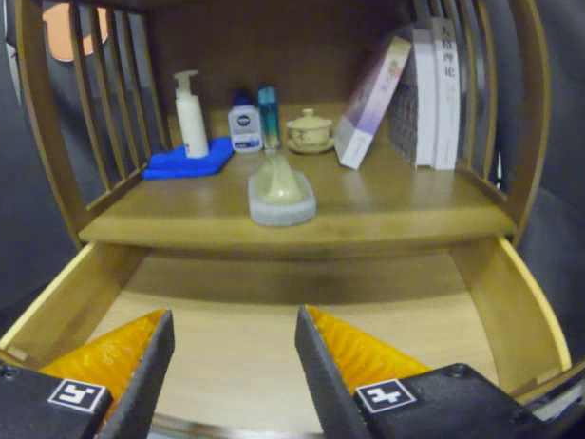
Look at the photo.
The point at x=225, y=64 vs the point at x=190, y=319, which is nearer the lens?
The point at x=190, y=319
The point at x=430, y=27 vs the point at x=140, y=346, which is nearer the lens?
The point at x=140, y=346
The point at x=282, y=85 vs the point at x=308, y=401, which is nearer the lens?
The point at x=308, y=401
What's the distance to the point at x=338, y=382 from the camera position?
About 8.6 cm
